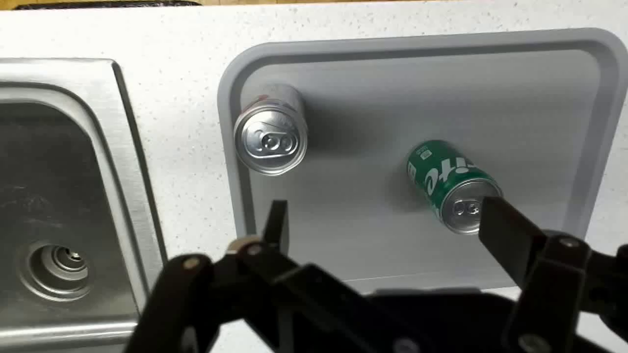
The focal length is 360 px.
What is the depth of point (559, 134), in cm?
39.7
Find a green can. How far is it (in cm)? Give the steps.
Pixel: (454, 184)
Endpoints: (431, 208), (469, 160)
Size in the image = √((469 − 431)² + (208 − 160)²) = 61 px
Physical size ≈ 5.5 cm
Depth = focal length × physical size / size in the image = 360 × 5.5 / 61 = 32.5 cm
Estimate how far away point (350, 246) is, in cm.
43.2
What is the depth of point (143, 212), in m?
0.393
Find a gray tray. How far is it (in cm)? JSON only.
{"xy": [515, 93], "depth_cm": 37.6}
